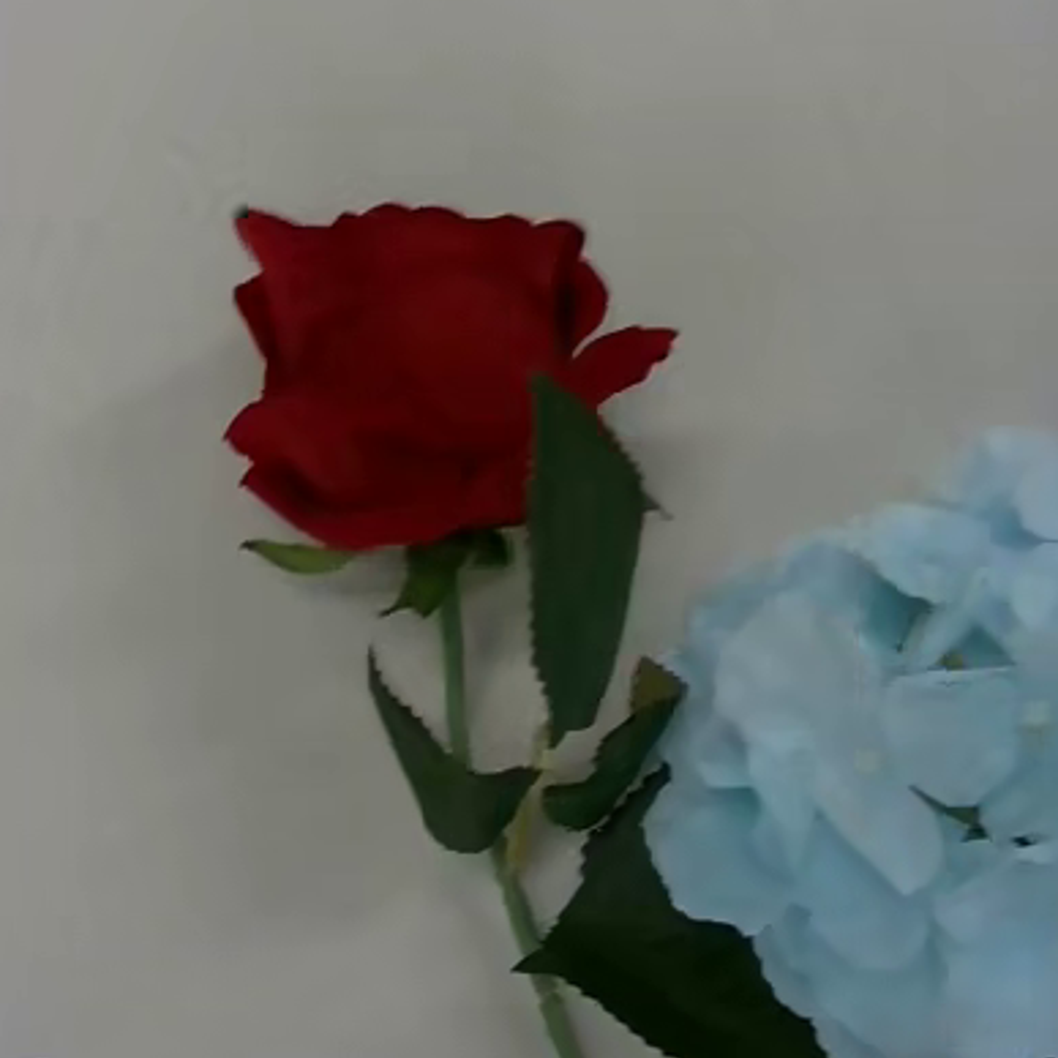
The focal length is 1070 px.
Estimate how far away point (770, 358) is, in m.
0.276
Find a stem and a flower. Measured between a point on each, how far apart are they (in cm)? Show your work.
Stem: at (505, 860), depth ~ 26.0 cm
Flower: at (391, 369), depth ~ 19.4 cm
Difference in the image plane ~ 10.9 cm
Depth difference = 26.0 - 19.4 = 6.6 cm
Distance = sqrt(difference in the image plane**2 + depth difference**2) = sqrt(10.9**2 + 6.6**2) = 12.7 cm
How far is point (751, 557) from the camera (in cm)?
27.6
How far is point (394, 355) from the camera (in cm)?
19.3
